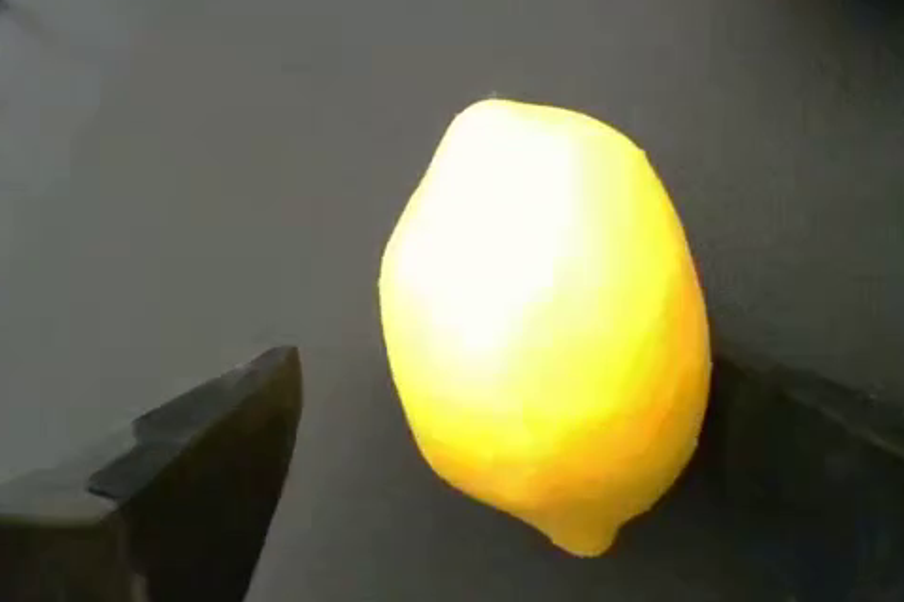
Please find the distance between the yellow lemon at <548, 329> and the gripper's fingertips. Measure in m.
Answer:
approximately 0.028 m
